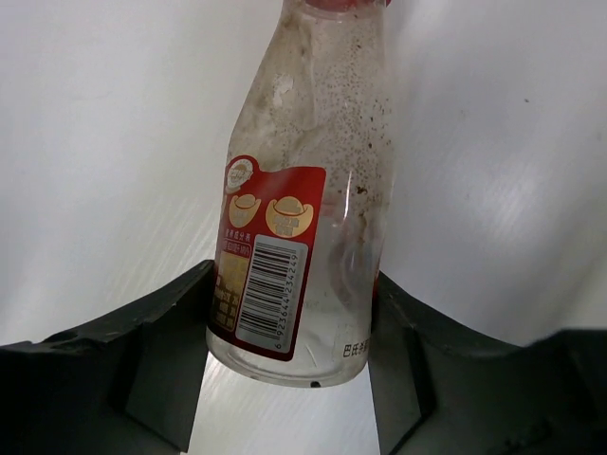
1. How much distance separates the camera from pixel 158,327 in centimeters? Round it. Answer in JSON.
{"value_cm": 8}
2. How much distance separates the camera from pixel 414,50 in centimeters? Round it. Answer in JSON.
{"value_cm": 18}
3. How much distance separates the camera from pixel 113,134 in centimeters? Round it. Answer in JSON.
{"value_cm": 20}
